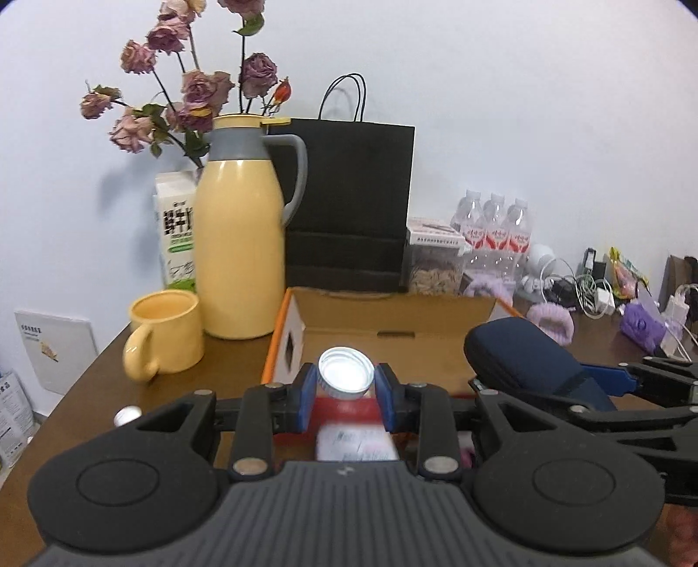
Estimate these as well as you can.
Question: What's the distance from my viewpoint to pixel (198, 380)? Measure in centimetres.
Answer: ~35.8cm

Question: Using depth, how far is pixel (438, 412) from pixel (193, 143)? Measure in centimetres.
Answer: ~57.1cm

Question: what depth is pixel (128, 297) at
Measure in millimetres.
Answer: ~703mm

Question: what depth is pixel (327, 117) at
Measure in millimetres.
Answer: ~588mm

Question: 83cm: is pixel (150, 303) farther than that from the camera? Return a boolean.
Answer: false

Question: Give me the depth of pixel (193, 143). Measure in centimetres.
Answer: ~48.1cm

